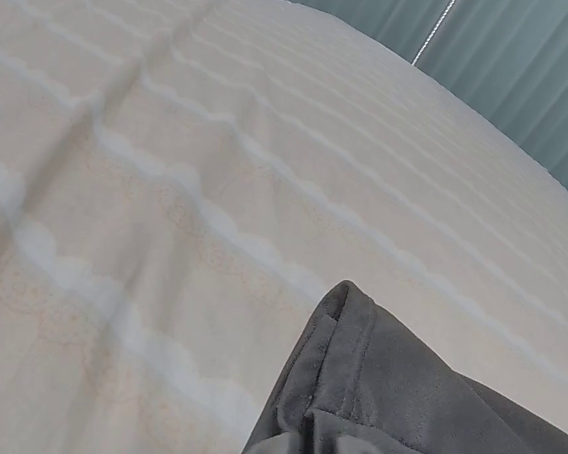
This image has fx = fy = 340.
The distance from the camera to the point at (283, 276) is 17.4 centimetres.
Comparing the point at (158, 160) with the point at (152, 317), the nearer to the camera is the point at (152, 317).
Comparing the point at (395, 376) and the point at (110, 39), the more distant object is the point at (110, 39).
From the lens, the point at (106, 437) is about 9.1 centimetres away.
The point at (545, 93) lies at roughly 116.8 centimetres from the camera.
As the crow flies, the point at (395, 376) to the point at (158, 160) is 17.1 centimetres.
